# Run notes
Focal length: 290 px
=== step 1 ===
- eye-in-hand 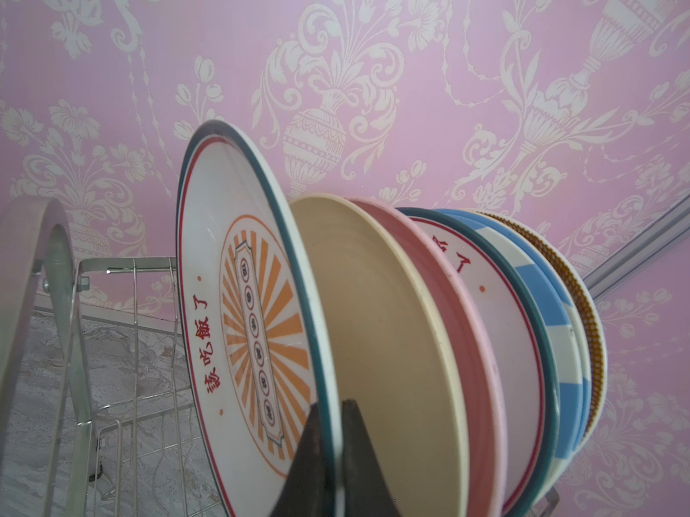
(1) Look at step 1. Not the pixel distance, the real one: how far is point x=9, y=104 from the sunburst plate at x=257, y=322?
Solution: 42.2 centimeters
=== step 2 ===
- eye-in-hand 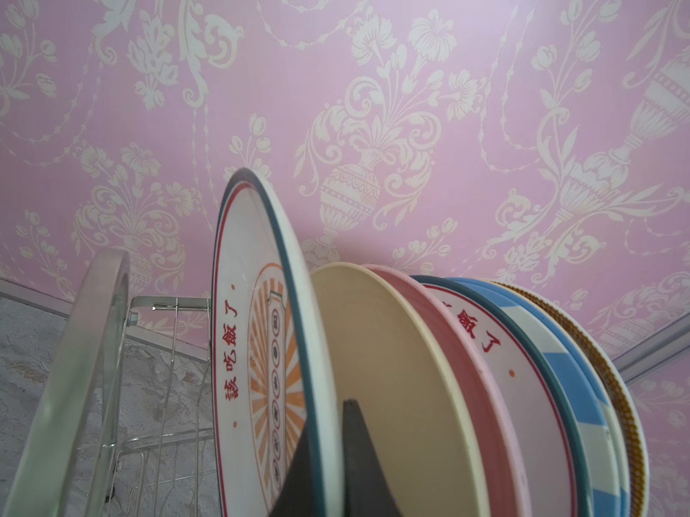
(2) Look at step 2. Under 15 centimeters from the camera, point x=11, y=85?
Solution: no
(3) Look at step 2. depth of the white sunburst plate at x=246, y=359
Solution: 18.3 centimeters
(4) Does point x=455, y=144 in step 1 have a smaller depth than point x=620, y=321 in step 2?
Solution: yes
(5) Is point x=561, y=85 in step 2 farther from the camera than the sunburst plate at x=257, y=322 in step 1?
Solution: yes
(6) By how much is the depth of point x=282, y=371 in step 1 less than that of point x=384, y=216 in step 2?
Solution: 27.5 centimeters
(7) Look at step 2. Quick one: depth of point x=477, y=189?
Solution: 40.5 centimeters
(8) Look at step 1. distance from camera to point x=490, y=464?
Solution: 10.6 centimeters
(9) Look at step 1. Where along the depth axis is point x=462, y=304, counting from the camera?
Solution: 11.4 centimeters
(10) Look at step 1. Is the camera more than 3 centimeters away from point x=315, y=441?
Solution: yes
